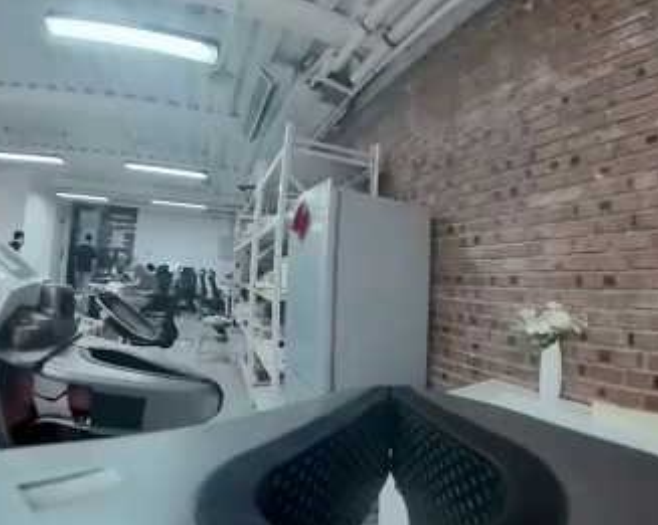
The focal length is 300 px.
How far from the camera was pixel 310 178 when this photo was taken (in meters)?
2.106

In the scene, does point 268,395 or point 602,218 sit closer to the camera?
point 602,218

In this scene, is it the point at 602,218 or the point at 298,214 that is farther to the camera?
the point at 298,214

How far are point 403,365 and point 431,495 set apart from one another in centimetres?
133.6

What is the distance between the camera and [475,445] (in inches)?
2.39

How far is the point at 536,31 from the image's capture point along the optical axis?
878 mm

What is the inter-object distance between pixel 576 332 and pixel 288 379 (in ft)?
4.180

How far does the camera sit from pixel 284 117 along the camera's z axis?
266.5 centimetres

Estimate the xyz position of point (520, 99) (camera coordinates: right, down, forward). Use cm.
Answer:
(75.5, -67.3, 98.3)

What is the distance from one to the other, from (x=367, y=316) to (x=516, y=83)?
1178mm

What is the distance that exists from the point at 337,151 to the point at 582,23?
148.8 cm

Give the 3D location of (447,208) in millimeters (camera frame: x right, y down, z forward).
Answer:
(567, -264, 1376)

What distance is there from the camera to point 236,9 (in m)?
1.566

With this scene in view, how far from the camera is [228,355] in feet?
12.286

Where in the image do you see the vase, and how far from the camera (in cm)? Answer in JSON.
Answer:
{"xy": [552, 353], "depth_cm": 80.0}

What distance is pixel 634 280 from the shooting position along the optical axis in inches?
23.81

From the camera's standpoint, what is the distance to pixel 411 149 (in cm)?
168.2

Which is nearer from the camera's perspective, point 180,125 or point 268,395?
point 268,395
